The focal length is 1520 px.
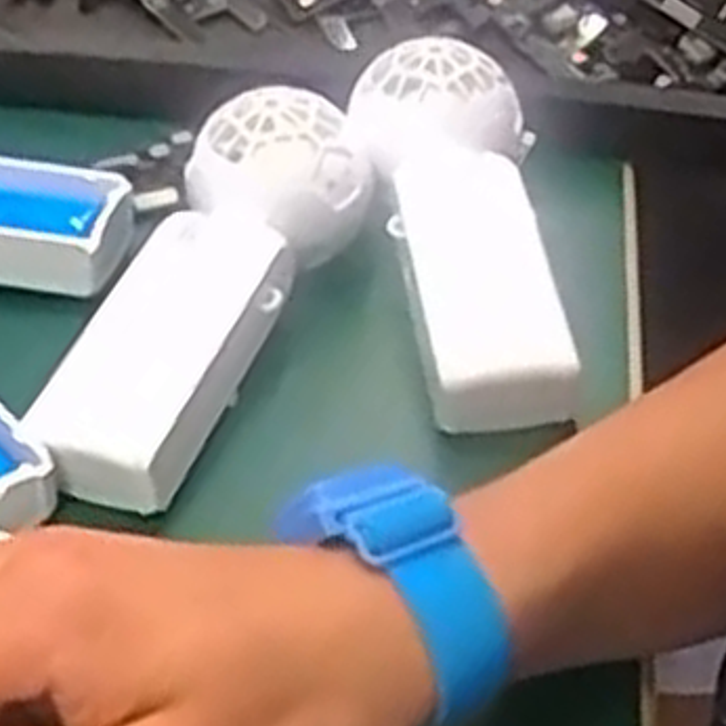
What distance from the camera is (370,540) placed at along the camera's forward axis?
0.331 metres

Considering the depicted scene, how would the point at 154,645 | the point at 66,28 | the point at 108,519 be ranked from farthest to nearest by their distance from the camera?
the point at 66,28, the point at 108,519, the point at 154,645

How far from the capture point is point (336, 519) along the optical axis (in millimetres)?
337

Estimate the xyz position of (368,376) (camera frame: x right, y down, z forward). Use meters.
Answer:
(0.002, 0.005, 0.521)

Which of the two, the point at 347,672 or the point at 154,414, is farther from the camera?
the point at 154,414

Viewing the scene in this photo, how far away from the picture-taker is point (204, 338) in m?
0.468

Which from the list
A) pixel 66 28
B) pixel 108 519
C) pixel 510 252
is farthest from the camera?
pixel 66 28

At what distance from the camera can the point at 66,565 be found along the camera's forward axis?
303 millimetres

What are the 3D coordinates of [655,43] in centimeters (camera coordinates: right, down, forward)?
(12.0, -13.1, 61.4)

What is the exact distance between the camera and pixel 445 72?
1.765ft

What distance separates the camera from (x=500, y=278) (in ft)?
1.599

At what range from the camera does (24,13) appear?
2.226 ft

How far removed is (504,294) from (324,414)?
0.244ft

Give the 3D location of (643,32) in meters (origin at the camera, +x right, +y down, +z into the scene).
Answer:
(0.115, -0.136, 0.617)

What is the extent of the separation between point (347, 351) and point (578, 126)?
14.9 cm

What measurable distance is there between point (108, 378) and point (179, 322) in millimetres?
30

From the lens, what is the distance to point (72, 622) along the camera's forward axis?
297mm

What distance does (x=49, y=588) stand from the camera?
0.984 feet

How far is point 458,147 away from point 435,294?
0.066 meters

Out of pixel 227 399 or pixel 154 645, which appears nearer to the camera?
pixel 154 645

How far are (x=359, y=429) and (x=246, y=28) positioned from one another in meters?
0.231

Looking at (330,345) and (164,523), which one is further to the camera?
(330,345)

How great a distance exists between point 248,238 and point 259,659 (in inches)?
8.71
